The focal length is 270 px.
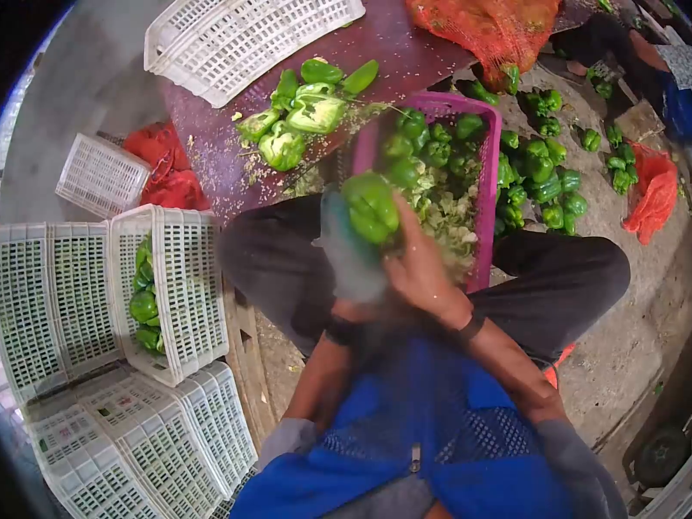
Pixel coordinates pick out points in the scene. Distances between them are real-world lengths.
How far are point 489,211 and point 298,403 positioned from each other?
564 millimetres

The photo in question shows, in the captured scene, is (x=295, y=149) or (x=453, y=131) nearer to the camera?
(x=295, y=149)

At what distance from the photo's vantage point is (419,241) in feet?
1.094

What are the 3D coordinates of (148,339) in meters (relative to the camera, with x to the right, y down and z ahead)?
(-0.727, 0.269, 0.735)

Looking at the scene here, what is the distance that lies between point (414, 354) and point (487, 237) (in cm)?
36.4

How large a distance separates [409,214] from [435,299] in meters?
0.119

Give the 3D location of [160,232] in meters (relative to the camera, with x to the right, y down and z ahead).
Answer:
(-0.496, -0.079, 0.583)

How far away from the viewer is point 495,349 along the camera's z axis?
318mm

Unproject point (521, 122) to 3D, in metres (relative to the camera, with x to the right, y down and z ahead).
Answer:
(0.648, -0.544, 0.759)

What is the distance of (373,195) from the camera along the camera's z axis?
329 millimetres

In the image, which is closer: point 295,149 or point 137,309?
point 295,149

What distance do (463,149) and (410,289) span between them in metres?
0.554

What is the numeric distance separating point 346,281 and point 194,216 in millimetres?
629

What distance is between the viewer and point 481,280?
1.887 ft

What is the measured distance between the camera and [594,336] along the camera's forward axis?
70.5 centimetres

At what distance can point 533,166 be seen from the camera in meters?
0.647

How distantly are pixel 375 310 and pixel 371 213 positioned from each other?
13.3 cm

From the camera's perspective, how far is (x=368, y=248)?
0.354 metres

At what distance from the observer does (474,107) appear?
1.830 feet

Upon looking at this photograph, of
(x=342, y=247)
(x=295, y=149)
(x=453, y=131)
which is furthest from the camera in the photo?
(x=453, y=131)

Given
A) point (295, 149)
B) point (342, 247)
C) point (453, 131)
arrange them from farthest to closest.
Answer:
point (453, 131) > point (295, 149) > point (342, 247)

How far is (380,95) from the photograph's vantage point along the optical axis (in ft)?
1.680

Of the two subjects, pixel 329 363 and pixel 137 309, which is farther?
pixel 137 309
